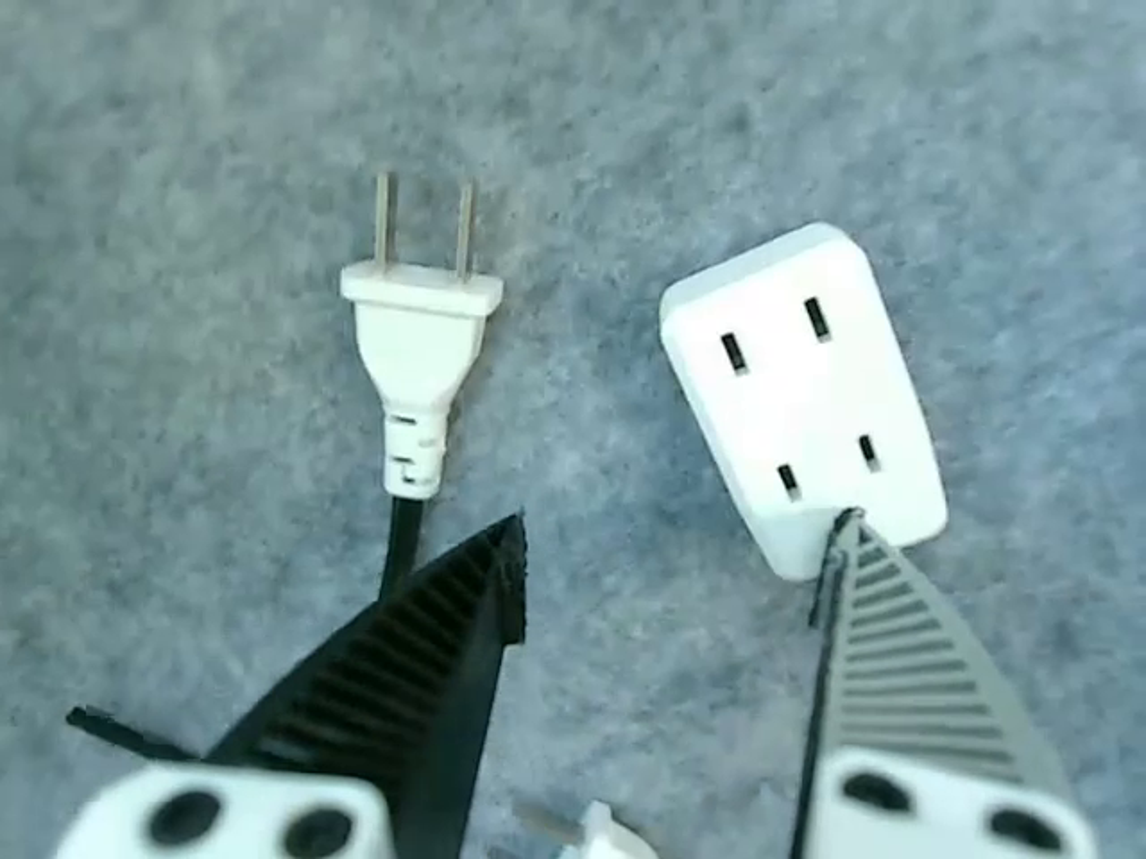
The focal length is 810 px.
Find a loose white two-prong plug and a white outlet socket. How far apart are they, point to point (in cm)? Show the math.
Loose white two-prong plug: pixel (421, 342), depth ≈ 12.3 cm
White outlet socket: pixel (801, 399), depth ≈ 12.5 cm
Gap across the image ≈ 5.9 cm
Depth gap = 12.5 - 12.3 = 0.2 cm
Total distance = √(gap across the image² + depth gap²) = √(5.9² + 0.2²) = 5.9 cm
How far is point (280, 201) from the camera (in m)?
0.13
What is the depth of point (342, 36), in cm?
11.9
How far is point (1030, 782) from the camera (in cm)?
7.5
